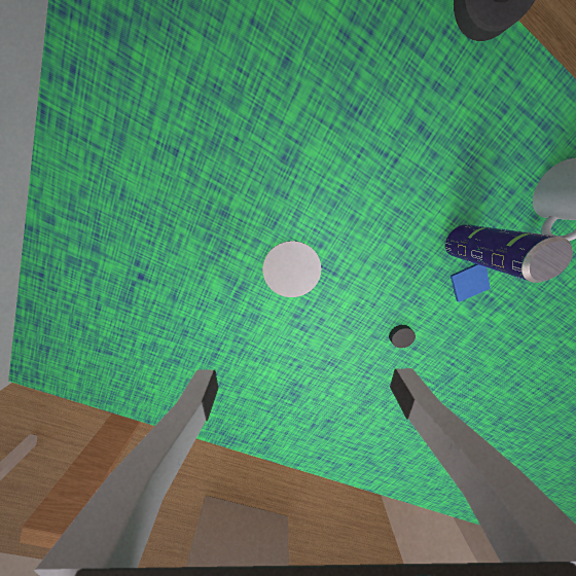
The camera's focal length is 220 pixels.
Q1. I'm aiming for the can at <511, 251>: left or right from here?
A1. Right.

Q2. The tile at <470, 282>, relative to the gripper: left side or right side?
A2. Right.

Q3. Give the horizontal offset in the image from the fingertips to the cap at <401, 336>.
A3. Right: 21.2 cm.

Q4. What's the vertical misalignment between the gripper heading and the spot at <186, 194>, seen in the wrist cam?
A4. Up: 8.3 cm.

Q5. Quick check: fingertips to the tile at <470, 282>, along the approach axis, how far?
A5. 26.9 cm.

Q6. move needed by the fingertips to reach the spot at <95, 130>, gripper frame
A6. Left: 26.7 cm, up: 16.4 cm, forward: 27.4 cm.

